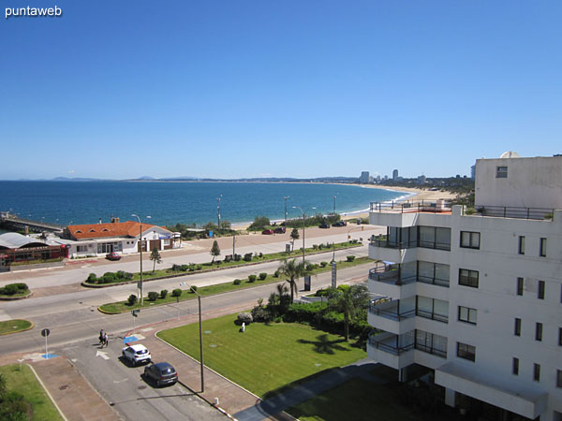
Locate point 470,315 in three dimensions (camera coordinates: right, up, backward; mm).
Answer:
(9904, -5502, -21844)

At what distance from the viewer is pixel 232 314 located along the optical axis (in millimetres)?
38344

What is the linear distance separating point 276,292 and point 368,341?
808 inches

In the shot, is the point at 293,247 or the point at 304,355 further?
the point at 293,247

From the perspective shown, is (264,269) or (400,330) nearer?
(400,330)

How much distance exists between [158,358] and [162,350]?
151cm

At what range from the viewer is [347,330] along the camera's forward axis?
32.4m

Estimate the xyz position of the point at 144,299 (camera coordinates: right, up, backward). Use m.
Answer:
(-13.80, -9.05, -42.34)

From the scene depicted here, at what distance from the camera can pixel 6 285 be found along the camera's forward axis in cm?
4356

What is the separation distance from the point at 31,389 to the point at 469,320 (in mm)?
24634

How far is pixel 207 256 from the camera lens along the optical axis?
65125 millimetres

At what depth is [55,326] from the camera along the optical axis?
114ft

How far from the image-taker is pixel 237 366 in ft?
90.3

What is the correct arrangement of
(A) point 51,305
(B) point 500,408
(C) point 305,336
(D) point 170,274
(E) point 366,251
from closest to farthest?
1. (B) point 500,408
2. (C) point 305,336
3. (A) point 51,305
4. (D) point 170,274
5. (E) point 366,251

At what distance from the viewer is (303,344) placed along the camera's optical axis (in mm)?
31156

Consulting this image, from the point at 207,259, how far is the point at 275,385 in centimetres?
4000

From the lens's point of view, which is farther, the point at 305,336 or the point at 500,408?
the point at 305,336

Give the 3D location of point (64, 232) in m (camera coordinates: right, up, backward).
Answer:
(-35.38, -3.59, -68.25)

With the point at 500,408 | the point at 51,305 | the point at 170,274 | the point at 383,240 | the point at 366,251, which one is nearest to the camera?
the point at 500,408

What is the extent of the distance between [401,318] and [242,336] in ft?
45.9

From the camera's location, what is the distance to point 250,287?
4831 cm

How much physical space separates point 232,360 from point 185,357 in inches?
132

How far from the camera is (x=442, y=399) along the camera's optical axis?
22812mm
